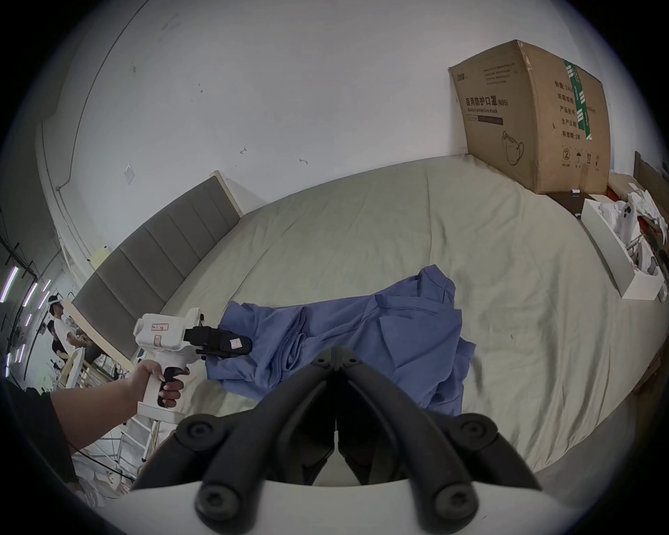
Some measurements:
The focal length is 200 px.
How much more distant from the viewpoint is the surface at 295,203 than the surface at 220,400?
About 67.3 centimetres
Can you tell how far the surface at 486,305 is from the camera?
About 23.7 centimetres
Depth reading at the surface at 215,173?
About 108.8 centimetres
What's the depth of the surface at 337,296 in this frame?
About 36.6 centimetres
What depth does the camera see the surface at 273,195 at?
About 119.4 centimetres
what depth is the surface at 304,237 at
About 60.9 centimetres
